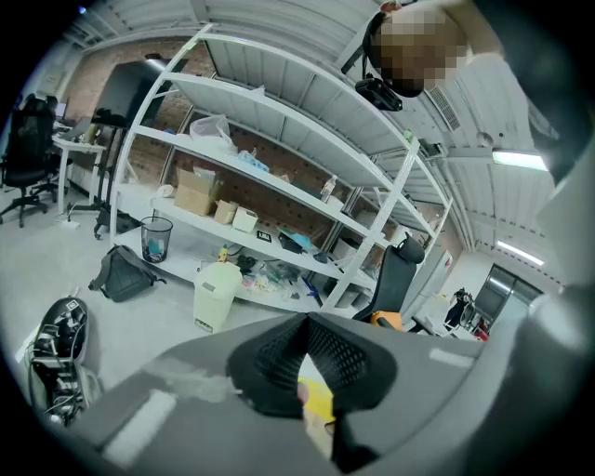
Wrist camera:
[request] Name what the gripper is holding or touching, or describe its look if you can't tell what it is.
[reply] A yellow and white object
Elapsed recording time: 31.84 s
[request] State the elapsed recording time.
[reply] The elapsed recording time is 31.84 s.
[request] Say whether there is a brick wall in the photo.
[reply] Yes, there is a brick wall in the background.
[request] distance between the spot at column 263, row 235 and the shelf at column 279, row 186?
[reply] around 390 millimetres
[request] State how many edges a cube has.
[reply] A cube has 12 edges.
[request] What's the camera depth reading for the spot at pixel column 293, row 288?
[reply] around 1295 millimetres
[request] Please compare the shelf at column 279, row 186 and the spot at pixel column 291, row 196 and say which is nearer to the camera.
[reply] the shelf at column 279, row 186
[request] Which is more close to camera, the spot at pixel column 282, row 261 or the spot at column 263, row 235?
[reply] the spot at column 263, row 235
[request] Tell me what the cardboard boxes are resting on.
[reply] The cardboard boxes are on a white shelf of the metal rack.
